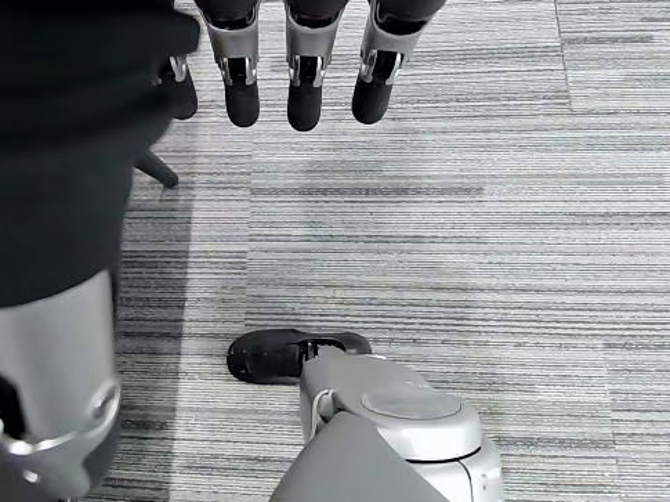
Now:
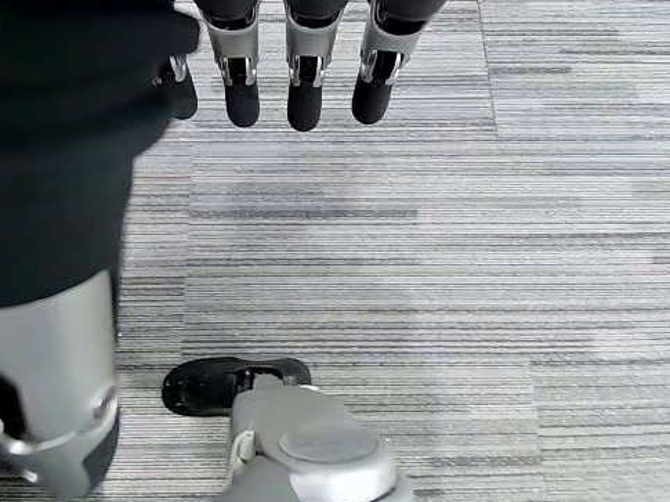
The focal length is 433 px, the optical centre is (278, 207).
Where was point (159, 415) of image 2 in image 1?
[224, 381]
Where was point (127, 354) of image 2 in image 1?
[194, 323]
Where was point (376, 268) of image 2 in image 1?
[438, 246]
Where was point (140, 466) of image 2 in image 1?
[207, 428]
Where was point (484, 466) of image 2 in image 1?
[552, 447]
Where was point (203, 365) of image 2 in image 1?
[265, 336]
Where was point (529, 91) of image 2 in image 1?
[607, 62]
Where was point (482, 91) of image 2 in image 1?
[555, 63]
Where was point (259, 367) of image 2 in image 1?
[320, 339]
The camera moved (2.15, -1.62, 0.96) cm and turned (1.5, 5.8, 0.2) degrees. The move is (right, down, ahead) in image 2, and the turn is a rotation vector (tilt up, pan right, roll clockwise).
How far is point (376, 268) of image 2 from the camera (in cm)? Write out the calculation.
Match in image 1: (438, 246)
Lens distortion: small
With the camera's turn undone = (438, 246) rotated by (-1.5, -5.8, -0.2) degrees = (390, 256)
Shift in x = 390 − 376 = 14 px
Pixels from centre = 390 − 278 = 112 px
Depth = (focal length × move right − pixels from centre × move ahead) / shift = (433 × 2.15 − 112 × 0.96) / 14 = (930.95 − 107.52) / 14 = 823.43 / 14 = 58.8 cm
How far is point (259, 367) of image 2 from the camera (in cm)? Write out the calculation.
Match in image 1: (320, 339)
Lens distortion: small
With the camera's turn undone = (320, 339) rotated by (-1.5, -5.8, -0.2) degrees = (277, 351)
Shift in x = 277 − 259 = 18 px
Pixels from centre = 277 − 278 = -1 px
Depth = (focal length × move right − pixels from centre × move ahead) / shift = (433 × 2.15 − (-1) × 0.96) / 18 = (930.95 − (-0.96)) / 18 = 931.91 / 18 = 51.8 cm
